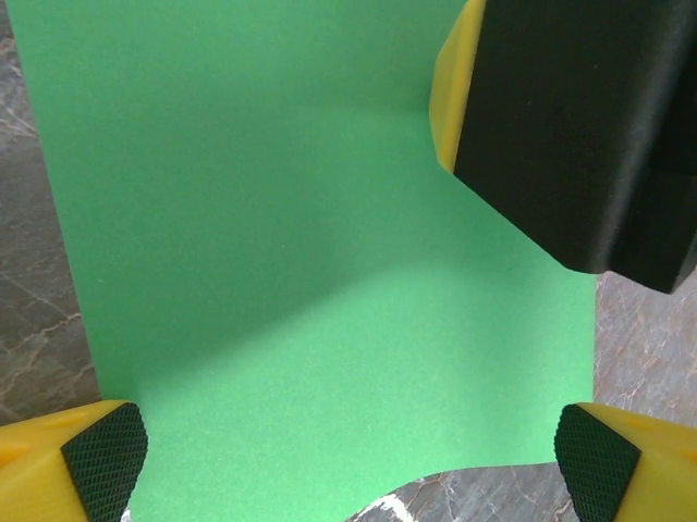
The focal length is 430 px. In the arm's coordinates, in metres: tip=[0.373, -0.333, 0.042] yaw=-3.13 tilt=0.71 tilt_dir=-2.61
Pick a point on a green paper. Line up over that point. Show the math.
Green paper: at (328, 328)
Where the gripper would land: (290, 382)
Error right in the picture ≈ 0.012 m
Error up in the picture ≈ 0.013 m
Picture right, in the arm's axes = (cos(yaw), sin(yaw)) = (cos(-3.13), sin(-3.13)) = (-1.000, -0.012)
Picture up, in the arm's axes = (-sin(yaw), cos(yaw)) = (0.012, -1.000)
Move = error right · picture right + error up · picture up = 0.012 · (-1.000, -0.012) + 0.013 · (0.012, -1.000) = (-0.012, -0.013) m
Goal = tip + move = (0.373, -0.333) + (-0.012, -0.013) = (0.361, -0.346) m
Distance to move = √((-0.012)² + (-0.013)²) = 0.018 m
Lined up before moving (within 0.02 m)? 0.018 < 0.02, so yes
